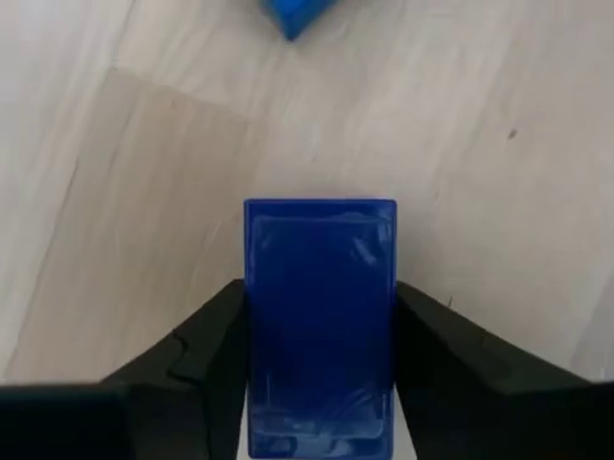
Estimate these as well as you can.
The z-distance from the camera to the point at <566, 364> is 0.099 metres.
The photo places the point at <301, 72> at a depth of 0.092 metres.
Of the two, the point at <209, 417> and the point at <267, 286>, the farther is the point at <267, 286>.
